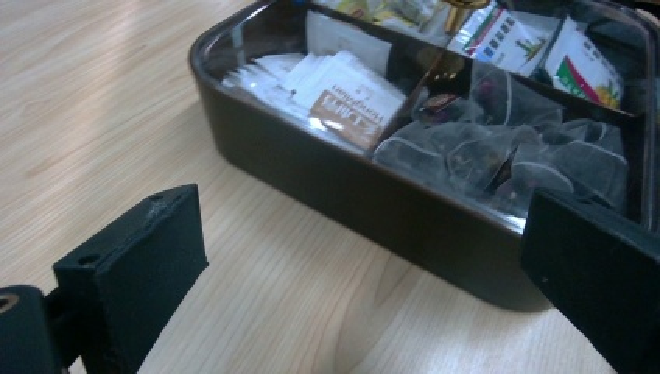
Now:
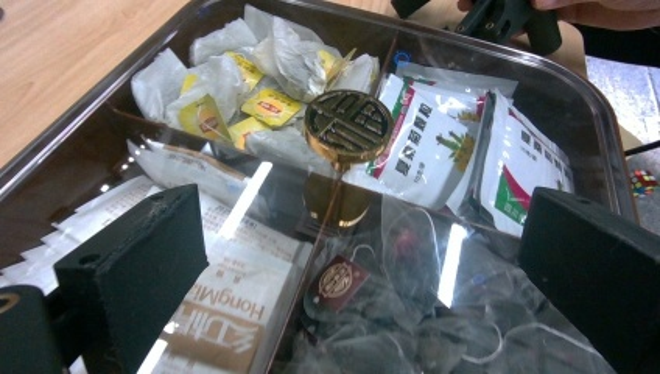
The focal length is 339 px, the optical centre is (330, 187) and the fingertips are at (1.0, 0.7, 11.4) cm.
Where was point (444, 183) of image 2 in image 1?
[517, 67]
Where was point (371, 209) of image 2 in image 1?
[464, 69]
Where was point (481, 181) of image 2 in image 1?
[547, 60]
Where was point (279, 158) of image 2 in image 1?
[402, 32]
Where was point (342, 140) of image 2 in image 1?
out of view
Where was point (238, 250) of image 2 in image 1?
[370, 84]
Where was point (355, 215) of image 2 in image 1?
[452, 72]
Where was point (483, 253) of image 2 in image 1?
[542, 97]
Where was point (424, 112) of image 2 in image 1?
[508, 22]
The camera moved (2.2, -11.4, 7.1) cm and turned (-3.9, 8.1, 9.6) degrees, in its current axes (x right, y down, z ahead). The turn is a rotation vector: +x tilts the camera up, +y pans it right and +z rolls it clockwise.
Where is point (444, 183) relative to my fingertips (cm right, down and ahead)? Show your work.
Same point in image 1: (517, 67)
Lens distortion: small
Corrected for the turn = (517, 67) rotated by (3.9, -8.1, -9.6) degrees = (440, 24)
Disparity in y = 24 − 183 = -159 px
Pixels from centre = 24 − 187 = -163 px
Depth = (focal length × move down − pixels from centre × move ahead) / disparity = (339 × (-11.4) − (-163) × 7.1) / (-159) = (-3864.6 − (-1157.3)) / (-159) = -2707.3 / (-159) = 17.0 cm
Right of the camera = (x − centre x) × depth / focal length = (444 − 330) × 17.0 / 339 = 5.7 cm
Down from the camera = (y − centre y) × depth / focal length = (183 − 187) × 17.0 / 339 = -0.2 cm
Offset = (right, down, depth) − fingertips = (5.7, -0.2, 17.0) − (1.0, 0.7, 11.4) = (4.7, -0.9, 5.6) cm
Would the fingertips close on that exact spot? no
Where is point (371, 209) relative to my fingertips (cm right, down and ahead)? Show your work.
Same point in image 1: (464, 69)
Lens distortion: small
Corrected for the turn = (464, 69) rotated by (3.9, -8.1, -9.6) degrees = (392, 31)
Disparity in y = 31 − 209 = -178 px
Pixels from centre = 31 − 187 = -156 px
Depth = (focal length × move down − pixels from centre × move ahead) / disparity = (339 × (-11.4) − (-156) × 7.1) / (-178) = (-3864.6 − (-1107.6)) / (-178) = -2757 / (-178) = 15.5 cm
Right of the camera = (x − centre x) × depth / focal length = (371 − 330) × 15.5 / 339 = 1.9 cm
Down from the camera = (y − centre y) × depth / focal length = (209 − 187) × 15.5 / 339 = 1.0 cm
Offset = (right, down, depth) − fingertips = (1.9, 1.0, 15.5) − (1.0, 0.7, 11.4) = (0.9, 0.3, 4.1) cm
Would the fingertips close on that exact spot? no
